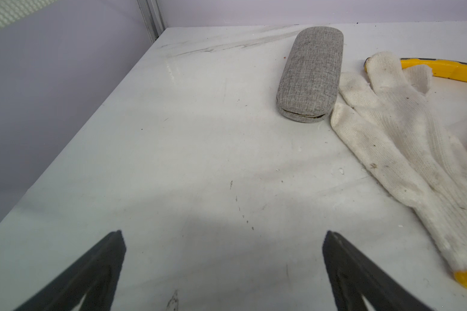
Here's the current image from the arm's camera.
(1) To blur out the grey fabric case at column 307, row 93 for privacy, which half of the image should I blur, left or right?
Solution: right
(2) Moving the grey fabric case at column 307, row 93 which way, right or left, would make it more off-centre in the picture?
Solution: right
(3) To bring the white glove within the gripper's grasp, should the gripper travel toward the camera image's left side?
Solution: no
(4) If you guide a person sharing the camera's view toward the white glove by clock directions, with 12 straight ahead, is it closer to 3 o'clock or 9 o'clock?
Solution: 3 o'clock
